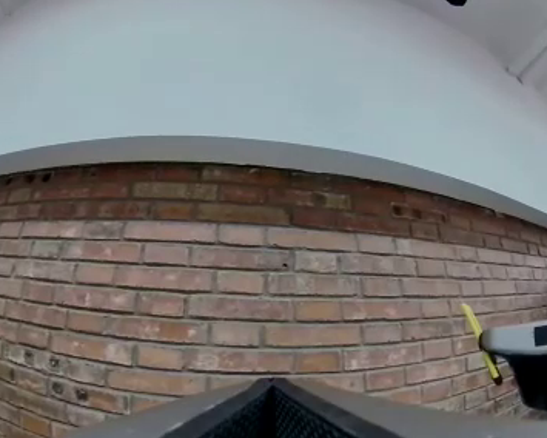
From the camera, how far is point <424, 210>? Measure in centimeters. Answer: Approximately 67.4 centimeters.
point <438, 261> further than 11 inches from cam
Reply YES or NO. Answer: YES.
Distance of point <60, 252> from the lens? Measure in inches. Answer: Approximately 18.5 inches.
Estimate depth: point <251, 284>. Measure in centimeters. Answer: Approximately 51.0 centimeters.
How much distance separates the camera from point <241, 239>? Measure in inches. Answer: Approximately 21.6 inches.
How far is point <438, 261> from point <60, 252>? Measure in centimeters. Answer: Approximately 105.8 centimeters.
